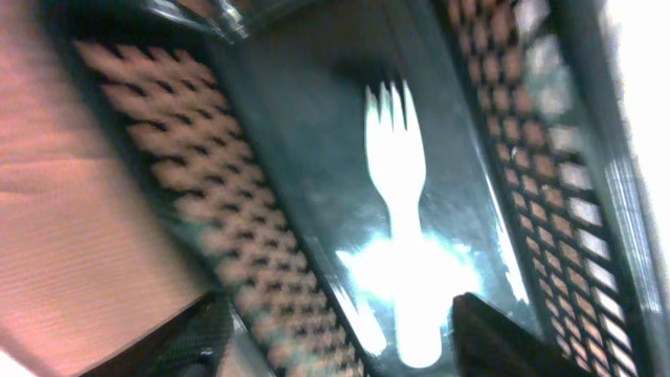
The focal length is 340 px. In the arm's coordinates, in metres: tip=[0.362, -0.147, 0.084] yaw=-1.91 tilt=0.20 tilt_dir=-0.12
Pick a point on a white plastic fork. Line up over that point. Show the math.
White plastic fork: at (394, 145)
Going straight down, the gripper lands at: (343, 207)
Gap right in the image ≈ 0.025 m
Gap up in the image ≈ 0.034 m
Image right, in the arm's axes = (cos(yaw), sin(yaw)) = (cos(-1.91), sin(-1.91)) = (-0.333, -0.943)
Image up, in the arm's axes = (-sin(yaw), cos(yaw)) = (0.943, -0.333)
Move = gap right × image right + gap up × image up = 0.025 × (-0.333, -0.943) + 0.034 × (0.943, -0.333) = (0.024, -0.035) m
Target = tip + move = (0.362, -0.147) + (0.024, -0.035) = (0.386, -0.182) m
Distance to move = √(0.024² + (-0.035)²) = 0.042 m
Already lined up (within 0.02 m)? 0.042 ≥ 0.02, so no
